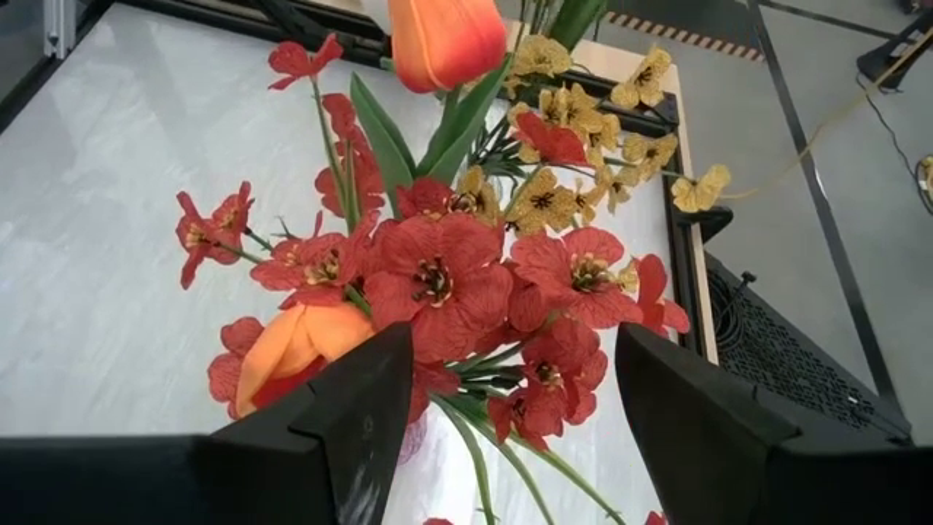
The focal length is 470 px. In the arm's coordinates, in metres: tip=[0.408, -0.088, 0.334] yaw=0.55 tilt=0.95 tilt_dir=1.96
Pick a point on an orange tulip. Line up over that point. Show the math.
Orange tulip: at (448, 31)
Where the gripper would land: (464, 415)
Gap right in the image ≈ -0.024 m
Gap up in the image ≈ 0.087 m
Image right, in the arm's axes = (cos(yaw), sin(yaw)) = (cos(0.55), sin(0.55)) = (0.853, 0.523)
Image up, in the arm's axes = (-sin(yaw), cos(yaw)) = (-0.523, 0.853)
Move = gap right · image right + gap up · image up = -0.024 · (0.853, 0.523) + 0.087 · (-0.523, 0.853) = (-0.066, 0.062) m
Goal = tip + move = (0.408, -0.088) + (-0.066, 0.062) = (0.342, -0.026) m
Distance to move = √((-0.066)² + 0.062²) = 0.091 m
Already lined up (within 0.02 m)? 0.091 ≥ 0.02, so no
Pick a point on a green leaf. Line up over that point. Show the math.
Green leaf: at (394, 155)
Where the gripper would land: (464, 415)
Gap right in the image ≈ -0.035 m
Gap up in the image ≈ 0.083 m
Image right, in the arm's axes = (cos(yaw), sin(yaw)) = (cos(0.55), sin(0.55)) = (0.853, 0.523)
Image up, in the arm's axes = (-sin(yaw), cos(yaw)) = (-0.523, 0.853)
Move = gap right · image right + gap up · image up = -0.035 · (0.853, 0.523) + 0.083 · (-0.523, 0.853) = (-0.073, 0.052) m
Goal = tip + move = (0.408, -0.088) + (-0.073, 0.052) = (0.335, -0.036) m
Distance to move = √((-0.073)² + 0.052²) = 0.090 m
Already lined up (within 0.02 m)? 0.090 ≥ 0.02, so no
